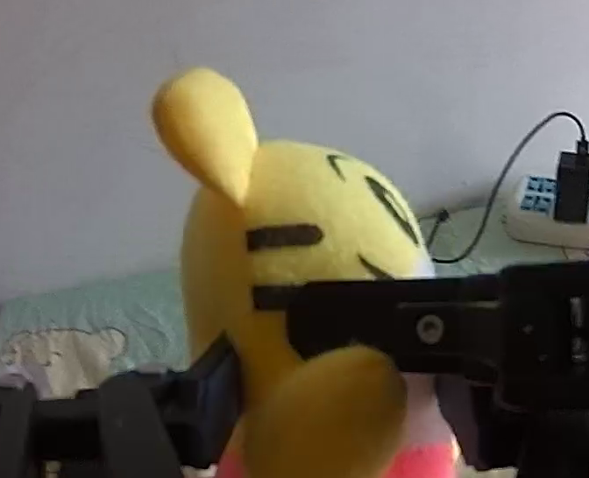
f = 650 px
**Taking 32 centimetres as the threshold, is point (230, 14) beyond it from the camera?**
yes

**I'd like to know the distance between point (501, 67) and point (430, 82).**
8.4 centimetres

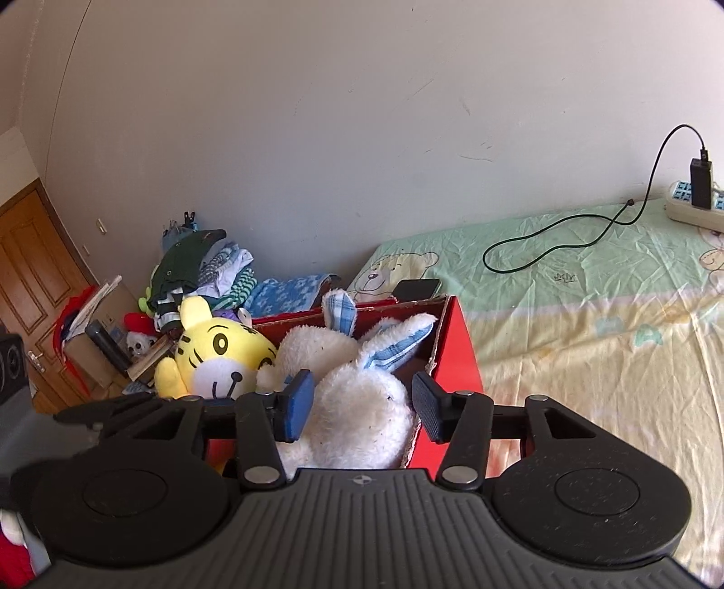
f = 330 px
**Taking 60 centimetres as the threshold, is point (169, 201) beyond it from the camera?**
yes

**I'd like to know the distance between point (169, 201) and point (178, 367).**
90.7 centimetres

